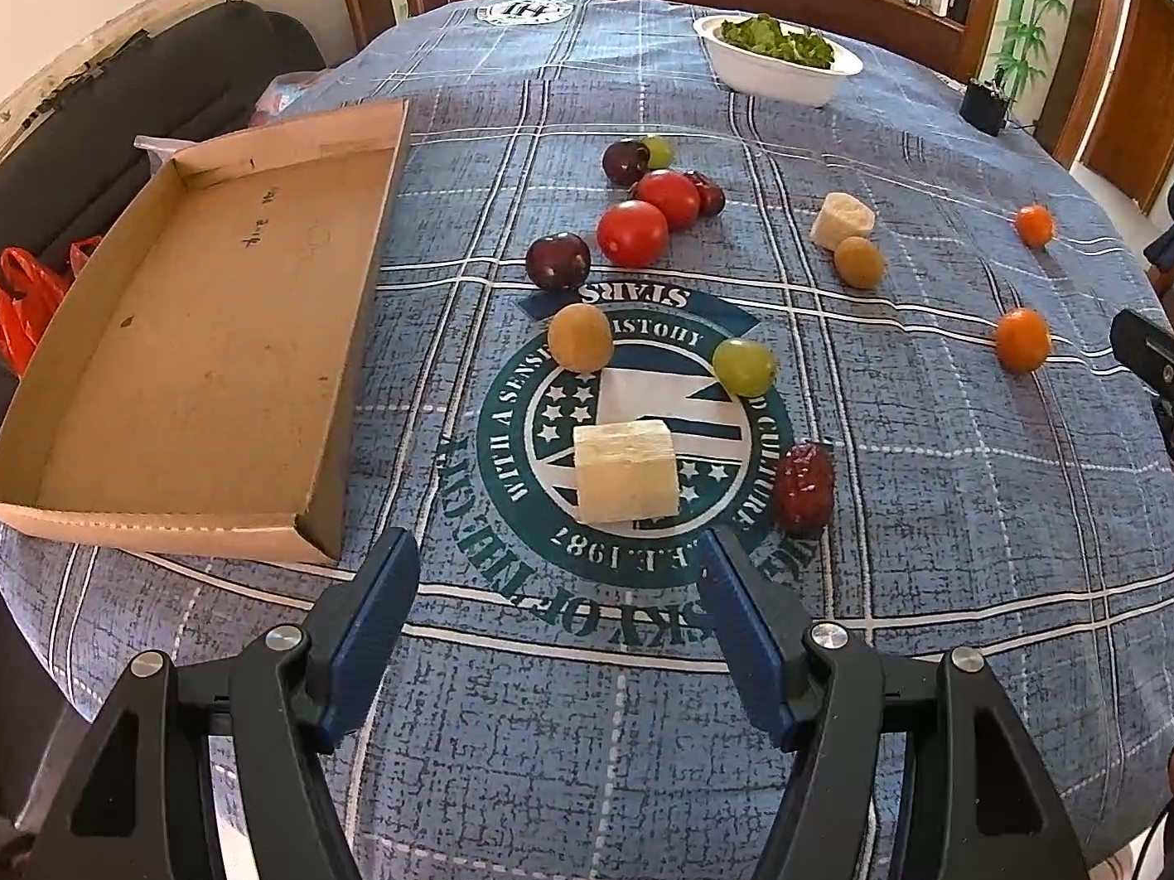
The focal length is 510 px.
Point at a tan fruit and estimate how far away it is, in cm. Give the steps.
Pixel: (581, 336)
Edge pixels: (580, 302), (580, 374)
Span in the image = 374 - 302 = 72 px
Actual span ≈ 2.8 cm
Distance from the camera = focal length × actual span / span in the image = 510 × 2.8 / 72 = 19.8 cm
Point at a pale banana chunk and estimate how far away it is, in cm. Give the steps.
Pixel: (625, 469)
Edge pixels: (575, 476), (676, 467)
Span in the image = √((676 - 575)² + (476 - 467)²) = 101 px
Actual span ≈ 3.1 cm
Distance from the camera = focal length × actual span / span in the image = 510 × 3.1 / 101 = 15.7 cm
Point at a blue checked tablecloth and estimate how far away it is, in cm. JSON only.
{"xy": [954, 520], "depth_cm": 15.3}
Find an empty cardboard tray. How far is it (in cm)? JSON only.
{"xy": [191, 347], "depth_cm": 21.5}
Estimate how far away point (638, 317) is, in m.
0.22
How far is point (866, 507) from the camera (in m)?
0.16
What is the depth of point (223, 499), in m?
0.17
